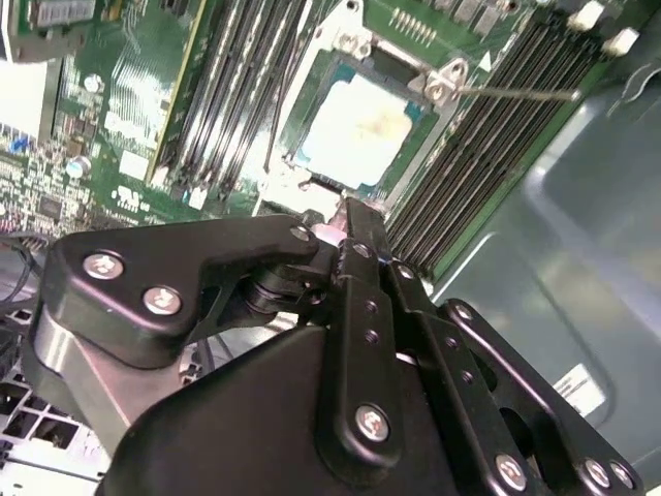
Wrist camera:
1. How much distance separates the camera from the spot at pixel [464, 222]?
Approx. 0.234m.
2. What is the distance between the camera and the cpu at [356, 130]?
Approx. 0.199m.
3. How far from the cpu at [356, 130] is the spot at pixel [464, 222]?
Approx. 0.084m.
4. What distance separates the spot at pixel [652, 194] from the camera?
Approx. 0.154m.
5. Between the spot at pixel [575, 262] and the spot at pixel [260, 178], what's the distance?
Approx. 0.155m.
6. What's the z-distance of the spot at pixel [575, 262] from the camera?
Approx. 0.171m.
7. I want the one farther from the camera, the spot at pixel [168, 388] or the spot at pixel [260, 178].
The spot at pixel [260, 178].
